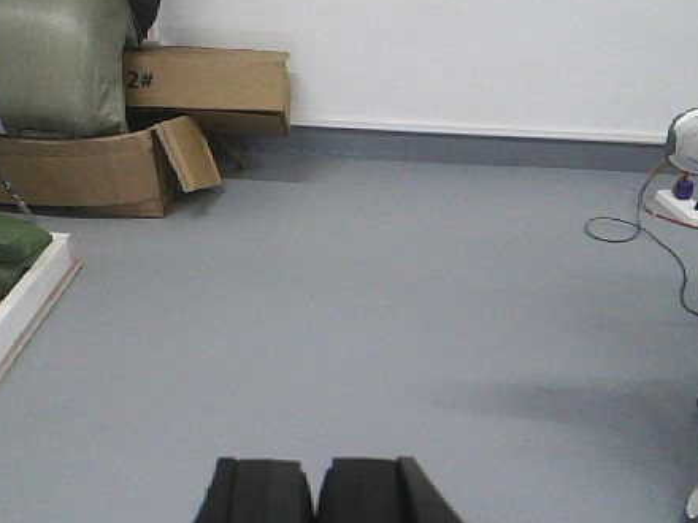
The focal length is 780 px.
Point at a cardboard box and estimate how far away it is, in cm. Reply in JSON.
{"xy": [237, 91], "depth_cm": 239.0}
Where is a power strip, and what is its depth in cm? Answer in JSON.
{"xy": [681, 209], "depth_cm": 240.1}
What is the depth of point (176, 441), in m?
1.50
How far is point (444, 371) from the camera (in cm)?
170.9
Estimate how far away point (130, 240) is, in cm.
222.3
